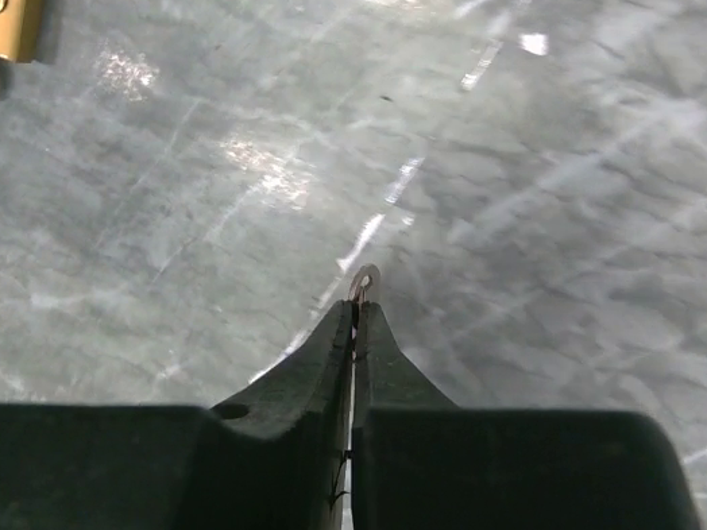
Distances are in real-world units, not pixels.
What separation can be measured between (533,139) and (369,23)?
0.188 ft

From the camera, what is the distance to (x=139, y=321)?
191mm

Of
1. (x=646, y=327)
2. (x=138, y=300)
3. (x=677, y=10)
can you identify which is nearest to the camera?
(x=677, y=10)

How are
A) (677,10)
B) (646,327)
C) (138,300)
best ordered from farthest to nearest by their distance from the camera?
(138,300) → (646,327) → (677,10)

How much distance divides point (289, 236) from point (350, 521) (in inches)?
4.61

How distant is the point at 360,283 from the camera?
171 millimetres

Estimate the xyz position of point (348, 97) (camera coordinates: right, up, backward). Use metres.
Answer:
(-0.001, 0.049, -0.154)

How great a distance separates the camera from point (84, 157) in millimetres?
175

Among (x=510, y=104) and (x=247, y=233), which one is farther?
(x=247, y=233)

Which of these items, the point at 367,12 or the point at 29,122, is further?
the point at 29,122

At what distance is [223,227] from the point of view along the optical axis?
6.86 inches

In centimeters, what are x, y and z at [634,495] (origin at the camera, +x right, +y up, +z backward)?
(1.6, -1.3, -3.0)

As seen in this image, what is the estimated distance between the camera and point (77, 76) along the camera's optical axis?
0.17m

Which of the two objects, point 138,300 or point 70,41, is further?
point 138,300

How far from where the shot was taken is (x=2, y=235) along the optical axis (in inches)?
7.48

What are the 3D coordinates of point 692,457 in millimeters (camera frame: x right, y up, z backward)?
(112, -63, -170)

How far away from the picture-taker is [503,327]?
16.8cm

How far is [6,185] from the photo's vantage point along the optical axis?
0.18m

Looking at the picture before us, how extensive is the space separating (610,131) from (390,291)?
8.0 cm

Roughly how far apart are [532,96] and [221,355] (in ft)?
0.43

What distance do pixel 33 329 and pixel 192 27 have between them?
0.13 m

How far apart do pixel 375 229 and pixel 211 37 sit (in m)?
0.08

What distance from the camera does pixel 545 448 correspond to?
32mm
